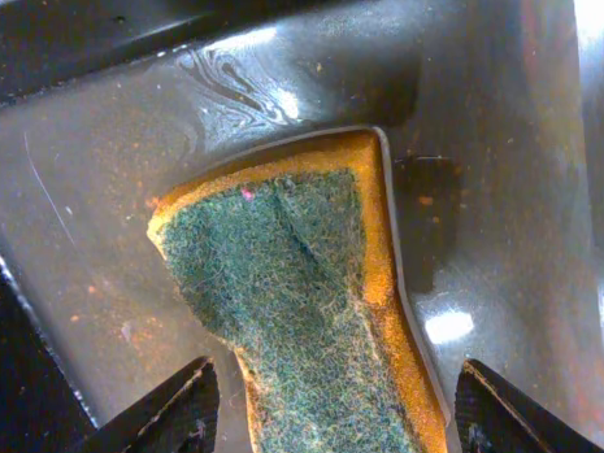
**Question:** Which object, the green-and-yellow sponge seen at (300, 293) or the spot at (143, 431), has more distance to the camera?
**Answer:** The green-and-yellow sponge seen at (300, 293)

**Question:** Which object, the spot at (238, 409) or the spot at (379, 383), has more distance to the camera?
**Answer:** The spot at (238, 409)

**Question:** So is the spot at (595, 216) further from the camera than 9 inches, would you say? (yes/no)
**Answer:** No

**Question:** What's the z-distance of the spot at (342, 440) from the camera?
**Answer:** 4.1 inches

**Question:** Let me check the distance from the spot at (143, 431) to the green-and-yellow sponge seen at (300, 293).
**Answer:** 1.5 inches

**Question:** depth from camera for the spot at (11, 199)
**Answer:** 4.7 inches

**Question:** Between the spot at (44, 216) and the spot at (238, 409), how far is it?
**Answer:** 3.2 inches

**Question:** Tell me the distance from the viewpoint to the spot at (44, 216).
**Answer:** 4.8 inches

